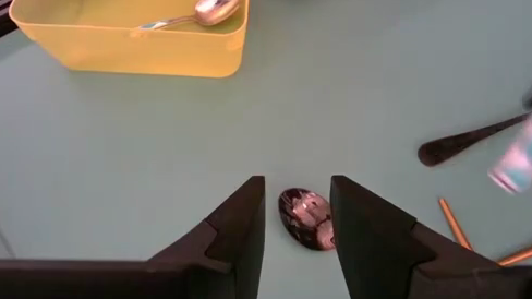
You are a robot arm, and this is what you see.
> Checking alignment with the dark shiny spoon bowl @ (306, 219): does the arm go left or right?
right
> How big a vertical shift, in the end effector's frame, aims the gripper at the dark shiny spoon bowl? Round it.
down 9 cm
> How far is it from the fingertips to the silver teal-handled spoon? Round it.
about 28 cm
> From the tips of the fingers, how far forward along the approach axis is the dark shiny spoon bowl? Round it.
about 12 cm
